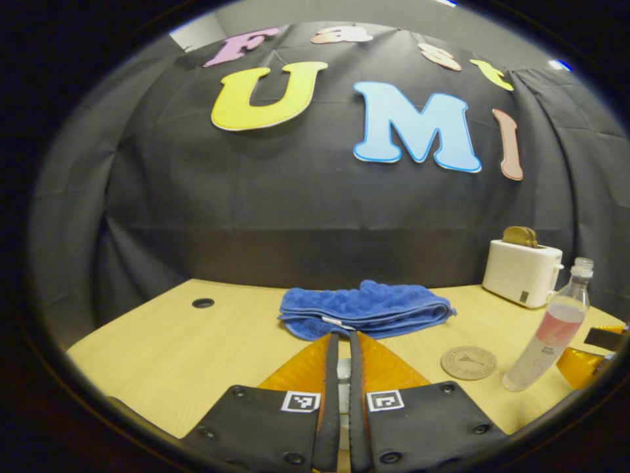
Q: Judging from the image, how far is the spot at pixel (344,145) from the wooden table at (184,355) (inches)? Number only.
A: 23.2
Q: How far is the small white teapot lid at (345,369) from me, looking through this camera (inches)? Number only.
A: 3.5
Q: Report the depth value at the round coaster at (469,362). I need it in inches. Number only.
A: 7.3
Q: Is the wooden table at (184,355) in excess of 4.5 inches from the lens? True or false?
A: True
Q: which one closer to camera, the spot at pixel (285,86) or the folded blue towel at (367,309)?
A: folded blue towel at (367,309)
